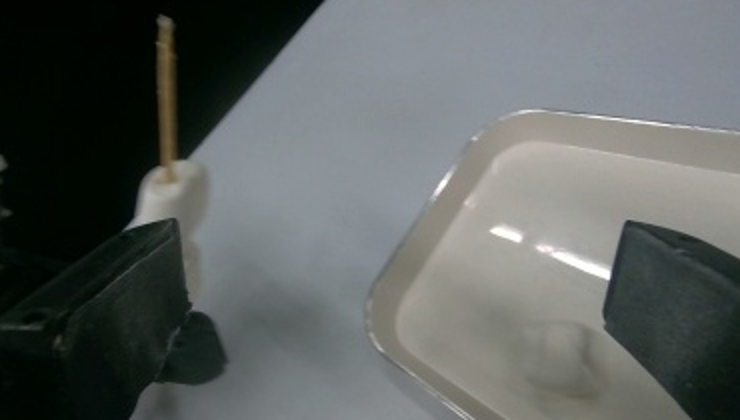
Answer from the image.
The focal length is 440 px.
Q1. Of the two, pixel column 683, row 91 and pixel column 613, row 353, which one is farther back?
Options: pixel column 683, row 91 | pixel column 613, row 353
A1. pixel column 683, row 91

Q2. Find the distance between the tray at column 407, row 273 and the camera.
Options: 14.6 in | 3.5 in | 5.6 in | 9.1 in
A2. 9.1 in

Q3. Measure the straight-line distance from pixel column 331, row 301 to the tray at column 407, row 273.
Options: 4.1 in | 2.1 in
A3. 2.1 in

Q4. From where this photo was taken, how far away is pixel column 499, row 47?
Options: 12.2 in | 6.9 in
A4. 12.2 in

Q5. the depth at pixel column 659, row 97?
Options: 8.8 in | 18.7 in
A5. 8.8 in

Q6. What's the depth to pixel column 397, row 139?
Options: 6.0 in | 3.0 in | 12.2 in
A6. 12.2 in

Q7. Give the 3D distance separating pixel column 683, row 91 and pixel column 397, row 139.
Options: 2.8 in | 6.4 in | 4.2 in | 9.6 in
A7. 6.4 in

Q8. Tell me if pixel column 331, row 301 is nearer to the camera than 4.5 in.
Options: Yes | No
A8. No

